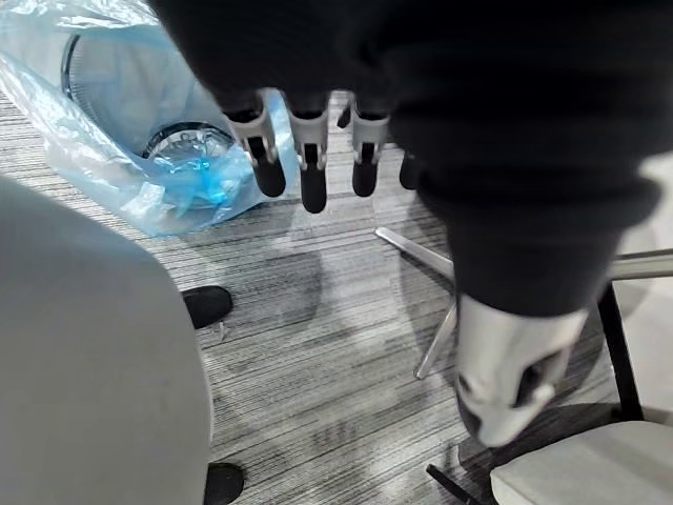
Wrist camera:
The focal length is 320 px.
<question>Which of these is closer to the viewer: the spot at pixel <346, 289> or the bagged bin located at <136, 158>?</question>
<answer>bagged bin located at <136, 158></answer>
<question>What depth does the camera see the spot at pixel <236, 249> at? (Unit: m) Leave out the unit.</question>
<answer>0.563</answer>
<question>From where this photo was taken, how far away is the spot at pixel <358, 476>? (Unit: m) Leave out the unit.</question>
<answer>0.595</answer>
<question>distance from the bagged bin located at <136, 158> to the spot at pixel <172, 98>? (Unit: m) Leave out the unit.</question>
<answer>0.254</answer>
